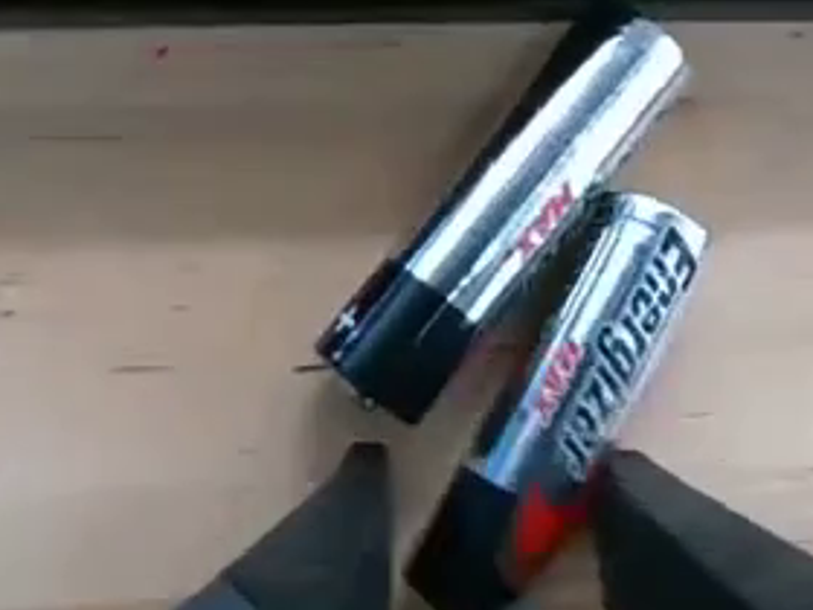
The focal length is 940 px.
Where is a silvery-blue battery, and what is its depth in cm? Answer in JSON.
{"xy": [442, 289], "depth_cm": 8.8}
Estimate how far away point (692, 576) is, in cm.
7.7
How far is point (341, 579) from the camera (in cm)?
7.3
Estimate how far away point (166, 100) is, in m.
0.097
